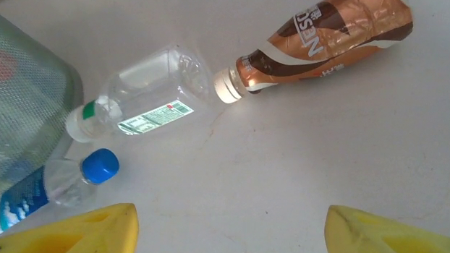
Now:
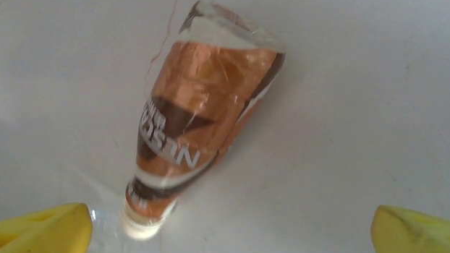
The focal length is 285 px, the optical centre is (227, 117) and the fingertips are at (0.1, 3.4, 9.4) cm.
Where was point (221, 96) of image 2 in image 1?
[367, 20]
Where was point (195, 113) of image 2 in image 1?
[344, 22]
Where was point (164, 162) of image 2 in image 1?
[296, 41]
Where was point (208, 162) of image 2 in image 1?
[320, 61]
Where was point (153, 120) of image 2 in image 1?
[311, 13]
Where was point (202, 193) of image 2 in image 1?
[276, 101]
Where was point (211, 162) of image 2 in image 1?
[321, 62]
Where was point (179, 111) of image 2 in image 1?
[334, 15]
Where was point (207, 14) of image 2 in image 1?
out of view
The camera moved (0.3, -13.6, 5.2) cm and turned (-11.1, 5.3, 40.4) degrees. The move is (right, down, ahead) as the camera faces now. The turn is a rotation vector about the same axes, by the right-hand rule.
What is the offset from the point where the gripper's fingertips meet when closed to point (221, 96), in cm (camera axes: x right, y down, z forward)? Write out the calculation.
Same point in image 1: (367, 20)
Lens distortion: small
With the camera's turn undone = (367, 20) rotated by (11.1, -5.3, -40.4) degrees = (229, -107)
Shift in y = -107 − 96 = -203 px
Pixels from centre = -107 − 117 = -224 px
Depth = (focal length × move down − pixels from centre × move ahead) ÷ shift = (285 × (-13.6) − (-224) × 5.2) ÷ (-203) = (-3876 − (-1164.8)) ÷ (-203) = -2711.2 ÷ (-203) = 13.4 cm
Right of the camera = (x − centre x) × depth ÷ focal length = (221 − 227) × 13.4 ÷ 285 = -0.3 cm
Down from the camera = (y − centre y) × depth ÷ focal length = (96 − 117) × 13.4 ÷ 285 = -1.0 cm
Offset = (right, down, depth) − fingertips = (-0.3, -1.0, 13.4) − (0.1, 3.4, 9.4) = (-0.4, -4.4, 4.0) cm
Between the fingers? no
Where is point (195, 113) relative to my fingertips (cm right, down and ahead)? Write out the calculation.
Same point in image 1: (344, 22)
Lens distortion: small
With the camera's turn undone = (344, 22) rotated by (11.1, -5.3, -40.4) degrees = (212, -89)
Shift in y = -89 − 113 = -202 px
Pixels from centre = -89 − 117 = -206 px
Depth = (focal length × move down − pixels from centre × move ahead) ÷ shift = (285 × (-13.6) − (-206) × 5.2) ÷ (-202) = (-3876 − (-1071.2)) ÷ (-202) = -2804.8 ÷ (-202) = 13.9 cm
Right of the camera = (x − centre x) × depth ÷ focal length = (195 − 227) × 13.9 ÷ 285 = -1.6 cm
Down from the camera = (y − centre y) × depth ÷ focal length = (113 − 117) × 13.9 ÷ 285 = -0.2 cm
Offset = (right, down, depth) − fingertips = (-1.6, -0.2, 13.9) − (0.1, 3.4, 9.4) = (-1.7, -3.6, 4.5) cm
Between the fingers? no
